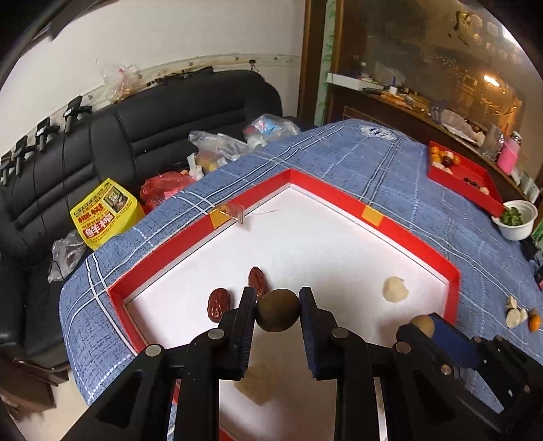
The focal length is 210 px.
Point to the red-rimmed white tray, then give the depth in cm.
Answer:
[339, 203], 24.8 cm

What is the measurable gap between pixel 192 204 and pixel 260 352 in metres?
0.18

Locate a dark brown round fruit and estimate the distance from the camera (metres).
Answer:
[278,314], 0.103 metres

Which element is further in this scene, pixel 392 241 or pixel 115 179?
pixel 115 179

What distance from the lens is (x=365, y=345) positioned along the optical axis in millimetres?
69

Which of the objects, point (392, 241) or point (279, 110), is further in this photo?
point (279, 110)

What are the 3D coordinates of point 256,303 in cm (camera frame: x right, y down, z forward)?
(-0.9, 3.4, 11.0)

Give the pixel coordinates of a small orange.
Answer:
[535,322]

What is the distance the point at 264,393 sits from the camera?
0.398ft

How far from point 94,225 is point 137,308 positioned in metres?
0.58

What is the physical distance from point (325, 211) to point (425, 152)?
0.47 m

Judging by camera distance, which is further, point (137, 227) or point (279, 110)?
point (279, 110)

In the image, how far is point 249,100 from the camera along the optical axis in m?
0.95

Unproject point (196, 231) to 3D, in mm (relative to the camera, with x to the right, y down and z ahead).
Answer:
(-74, -9, 193)

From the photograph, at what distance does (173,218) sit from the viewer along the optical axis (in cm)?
21.8

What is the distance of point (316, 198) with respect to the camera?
0.26m

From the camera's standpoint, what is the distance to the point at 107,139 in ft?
2.03

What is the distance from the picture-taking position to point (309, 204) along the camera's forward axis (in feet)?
0.85

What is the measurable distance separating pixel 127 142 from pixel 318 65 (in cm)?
117.7

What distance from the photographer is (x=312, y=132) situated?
0.42 metres
